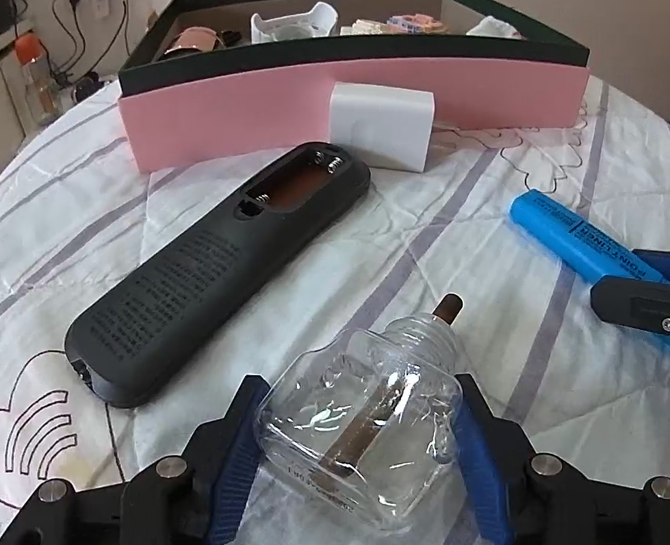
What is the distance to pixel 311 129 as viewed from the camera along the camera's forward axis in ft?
0.700

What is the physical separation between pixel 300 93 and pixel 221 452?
0.172 metres

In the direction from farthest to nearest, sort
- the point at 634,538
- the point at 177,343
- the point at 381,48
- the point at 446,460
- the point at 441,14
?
the point at 441,14, the point at 381,48, the point at 177,343, the point at 446,460, the point at 634,538

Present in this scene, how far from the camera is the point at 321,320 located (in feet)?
0.458

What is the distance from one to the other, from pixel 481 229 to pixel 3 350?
20.4 centimetres

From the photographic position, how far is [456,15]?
0.352 m

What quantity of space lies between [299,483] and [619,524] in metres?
0.077

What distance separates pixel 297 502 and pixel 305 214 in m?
0.105

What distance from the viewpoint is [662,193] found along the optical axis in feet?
0.634

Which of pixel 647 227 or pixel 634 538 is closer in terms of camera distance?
pixel 634 538

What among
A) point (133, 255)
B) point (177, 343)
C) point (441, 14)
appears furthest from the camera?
point (441, 14)

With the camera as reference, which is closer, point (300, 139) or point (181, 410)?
point (181, 410)

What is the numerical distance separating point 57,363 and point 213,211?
84mm

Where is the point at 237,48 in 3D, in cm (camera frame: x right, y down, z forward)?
(-4.7, -10.5, 17.6)

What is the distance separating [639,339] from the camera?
129mm

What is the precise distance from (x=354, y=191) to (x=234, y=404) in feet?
0.361

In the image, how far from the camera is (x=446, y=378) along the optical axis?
0.109 m

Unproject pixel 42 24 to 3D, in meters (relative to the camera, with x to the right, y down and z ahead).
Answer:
(-0.898, -0.749, 0.881)

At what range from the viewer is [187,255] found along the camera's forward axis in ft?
0.486

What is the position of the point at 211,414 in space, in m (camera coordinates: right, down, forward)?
(-0.037, 0.041, 0.116)

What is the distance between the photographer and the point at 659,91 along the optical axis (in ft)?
5.394

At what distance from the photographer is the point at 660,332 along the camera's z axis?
11.1 centimetres

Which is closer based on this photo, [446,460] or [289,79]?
[446,460]
